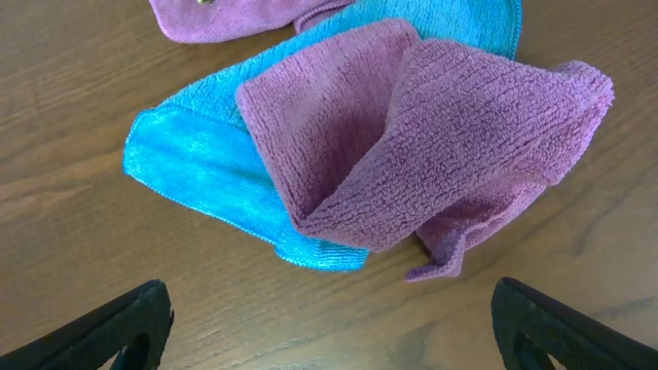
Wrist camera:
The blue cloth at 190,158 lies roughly 18.3 cm from the fingertips.
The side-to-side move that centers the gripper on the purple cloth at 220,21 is 8.0 cm left.
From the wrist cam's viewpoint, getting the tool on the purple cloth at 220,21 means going up.
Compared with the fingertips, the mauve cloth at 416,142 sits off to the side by 4.0 cm right.
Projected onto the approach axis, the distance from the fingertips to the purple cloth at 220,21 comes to 20.4 cm.
